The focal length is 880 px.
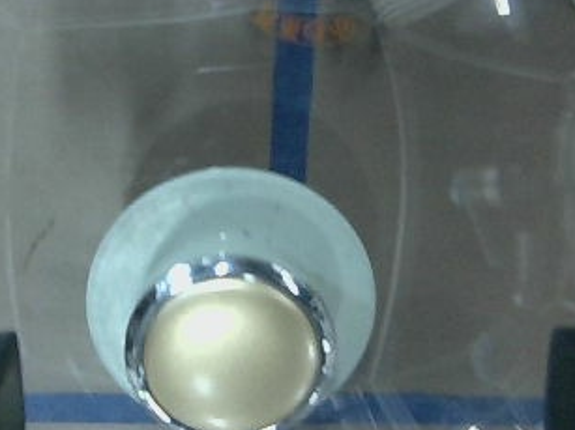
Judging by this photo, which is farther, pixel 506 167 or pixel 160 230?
pixel 506 167

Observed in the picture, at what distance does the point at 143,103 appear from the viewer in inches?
9.08

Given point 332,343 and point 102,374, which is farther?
point 102,374

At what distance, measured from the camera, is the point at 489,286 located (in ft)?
0.838

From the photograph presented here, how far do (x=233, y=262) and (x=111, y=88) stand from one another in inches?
2.80

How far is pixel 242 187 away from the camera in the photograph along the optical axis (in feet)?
0.661

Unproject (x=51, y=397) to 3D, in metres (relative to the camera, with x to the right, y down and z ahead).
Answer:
(-0.069, 0.054, 0.257)

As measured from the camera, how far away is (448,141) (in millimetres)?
240

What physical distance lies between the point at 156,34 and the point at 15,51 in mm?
37

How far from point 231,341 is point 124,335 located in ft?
0.089

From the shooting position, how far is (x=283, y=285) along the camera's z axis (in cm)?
18.4

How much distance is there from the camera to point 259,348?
0.606 ft

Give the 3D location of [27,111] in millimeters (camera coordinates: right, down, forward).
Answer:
(-70, -28, 229)

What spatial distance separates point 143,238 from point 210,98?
2.01 inches

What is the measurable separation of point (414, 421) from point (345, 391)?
0.023 meters

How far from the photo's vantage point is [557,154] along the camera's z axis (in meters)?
0.244

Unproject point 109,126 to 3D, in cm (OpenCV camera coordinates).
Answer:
(-4.8, -2.4, 23.2)

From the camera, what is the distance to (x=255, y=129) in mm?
235

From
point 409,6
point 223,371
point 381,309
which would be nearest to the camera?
point 223,371

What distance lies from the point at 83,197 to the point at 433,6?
0.107 meters

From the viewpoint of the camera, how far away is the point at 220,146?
0.236m

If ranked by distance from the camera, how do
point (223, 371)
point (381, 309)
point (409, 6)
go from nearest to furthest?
point (223, 371)
point (409, 6)
point (381, 309)

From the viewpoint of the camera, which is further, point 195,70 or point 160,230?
point 195,70
